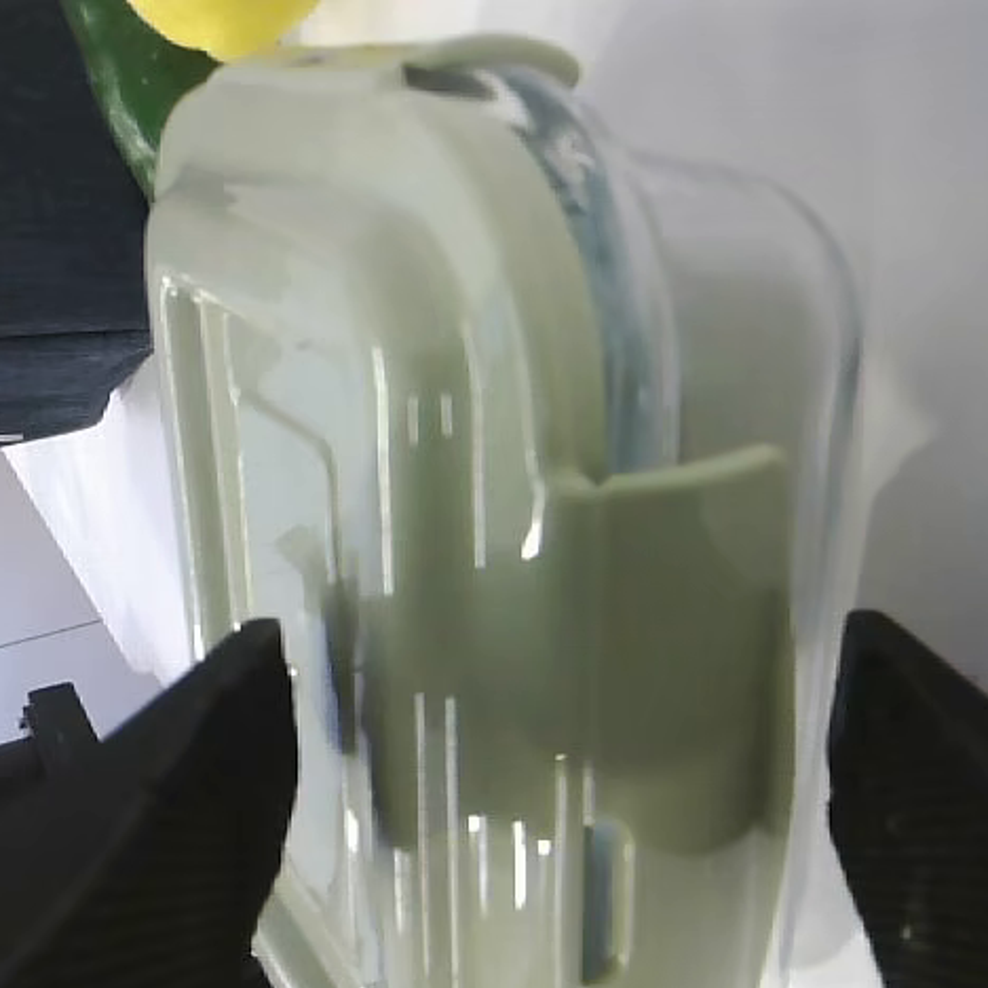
hand lateral shift for the lemon = 6 centimetres left
Up/down (gripper camera) from the gripper axis to the lemon = up
